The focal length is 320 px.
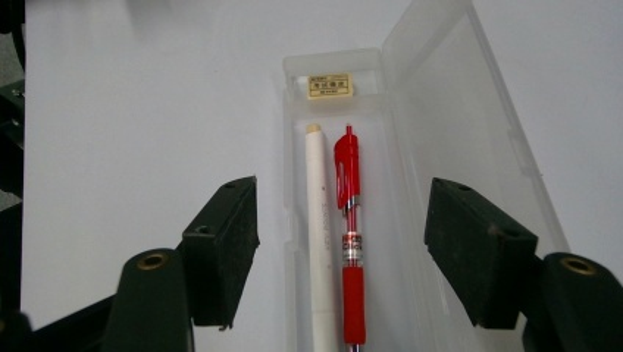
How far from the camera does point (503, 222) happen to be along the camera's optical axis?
72mm

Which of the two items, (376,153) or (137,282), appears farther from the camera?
(376,153)

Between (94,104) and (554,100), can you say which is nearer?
(554,100)

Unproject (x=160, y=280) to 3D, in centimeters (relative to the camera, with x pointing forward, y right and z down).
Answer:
(6.1, -2.9, 2.0)

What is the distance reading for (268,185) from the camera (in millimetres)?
214

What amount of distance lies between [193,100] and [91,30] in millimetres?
147

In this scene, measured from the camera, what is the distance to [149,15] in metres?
0.301

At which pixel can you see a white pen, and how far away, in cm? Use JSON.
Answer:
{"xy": [316, 220], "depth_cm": 19.2}

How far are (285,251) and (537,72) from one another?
0.724ft

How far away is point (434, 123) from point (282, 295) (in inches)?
5.31

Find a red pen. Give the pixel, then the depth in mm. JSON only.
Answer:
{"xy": [350, 220], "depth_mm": 189}

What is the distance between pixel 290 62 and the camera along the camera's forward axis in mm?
245

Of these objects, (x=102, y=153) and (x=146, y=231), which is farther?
(x=102, y=153)

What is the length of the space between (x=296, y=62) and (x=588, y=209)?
214 mm

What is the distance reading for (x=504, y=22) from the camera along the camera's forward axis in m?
0.255

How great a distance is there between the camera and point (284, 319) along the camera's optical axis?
179mm

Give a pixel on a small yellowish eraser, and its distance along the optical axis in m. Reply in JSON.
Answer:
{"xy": [329, 85], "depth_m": 0.227}

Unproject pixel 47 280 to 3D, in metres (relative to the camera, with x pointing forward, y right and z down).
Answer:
(0.202, -0.168, 0.067)

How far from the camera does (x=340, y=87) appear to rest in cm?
22.6

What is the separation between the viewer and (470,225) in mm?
78
